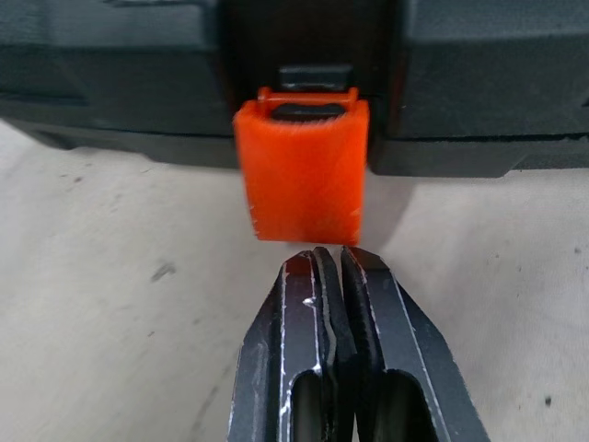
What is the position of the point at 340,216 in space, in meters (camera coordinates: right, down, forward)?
(0.011, -0.001, 0.083)

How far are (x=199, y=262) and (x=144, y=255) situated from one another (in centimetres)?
1.7

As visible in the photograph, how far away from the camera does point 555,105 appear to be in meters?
0.068

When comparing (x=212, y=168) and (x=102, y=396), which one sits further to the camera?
(x=212, y=168)

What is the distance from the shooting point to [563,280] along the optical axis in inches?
3.61

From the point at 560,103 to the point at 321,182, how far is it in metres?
0.047

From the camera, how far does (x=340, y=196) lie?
0.258ft

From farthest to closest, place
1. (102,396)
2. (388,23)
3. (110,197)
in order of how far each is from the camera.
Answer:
1. (110,197)
2. (102,396)
3. (388,23)

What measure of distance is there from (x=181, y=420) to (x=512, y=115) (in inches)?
4.00

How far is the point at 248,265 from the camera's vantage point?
0.104 metres

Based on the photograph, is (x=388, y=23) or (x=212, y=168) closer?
(x=388, y=23)

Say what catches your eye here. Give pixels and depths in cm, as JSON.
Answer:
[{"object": "orange latch", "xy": [300, 166], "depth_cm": 7.4}]

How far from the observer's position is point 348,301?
0.079 m

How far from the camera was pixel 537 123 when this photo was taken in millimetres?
74

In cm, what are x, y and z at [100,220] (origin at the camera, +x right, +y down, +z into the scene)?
(-5.9, -0.1, 11.2)

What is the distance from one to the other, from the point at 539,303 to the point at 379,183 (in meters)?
0.051

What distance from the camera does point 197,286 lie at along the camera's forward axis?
0.335 feet

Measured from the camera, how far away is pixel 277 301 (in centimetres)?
7.2
